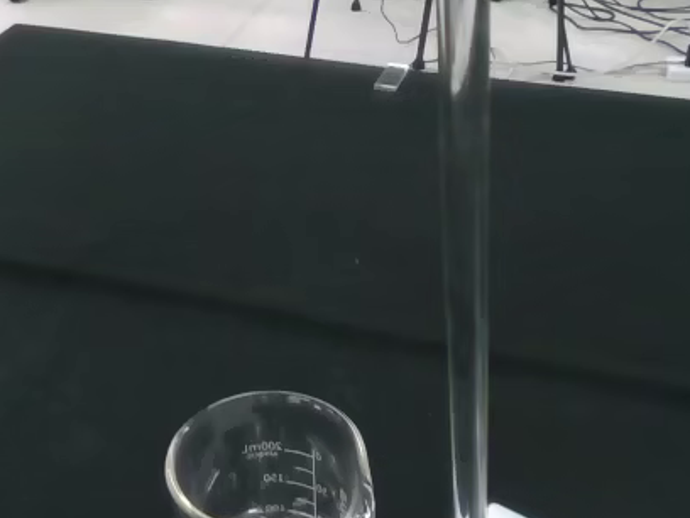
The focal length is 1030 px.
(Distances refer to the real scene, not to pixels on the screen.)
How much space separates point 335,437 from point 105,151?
41.3 cm

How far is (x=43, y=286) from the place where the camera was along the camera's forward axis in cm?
58.5

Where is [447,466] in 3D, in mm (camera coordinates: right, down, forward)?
(47, 95, 471)

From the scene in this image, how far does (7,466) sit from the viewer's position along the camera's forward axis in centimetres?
46.9

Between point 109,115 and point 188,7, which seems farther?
point 188,7

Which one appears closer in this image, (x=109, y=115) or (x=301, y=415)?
(x=301, y=415)

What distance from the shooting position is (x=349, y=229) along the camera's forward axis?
25.02 inches

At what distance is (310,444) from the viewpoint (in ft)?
1.232

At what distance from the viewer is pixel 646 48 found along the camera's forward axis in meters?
2.732

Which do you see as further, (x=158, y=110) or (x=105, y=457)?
(x=158, y=110)

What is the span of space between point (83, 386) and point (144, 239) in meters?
0.134

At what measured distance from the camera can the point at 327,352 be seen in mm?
537

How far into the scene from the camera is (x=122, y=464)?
47.0cm

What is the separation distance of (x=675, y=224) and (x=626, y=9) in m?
2.456

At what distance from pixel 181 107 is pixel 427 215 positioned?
9.05 inches

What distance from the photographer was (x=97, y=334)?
1.801 ft

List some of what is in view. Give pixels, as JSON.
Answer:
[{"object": "glass rod", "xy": [465, 308]}]

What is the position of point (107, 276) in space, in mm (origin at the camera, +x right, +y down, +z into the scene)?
(-137, 10, 593)
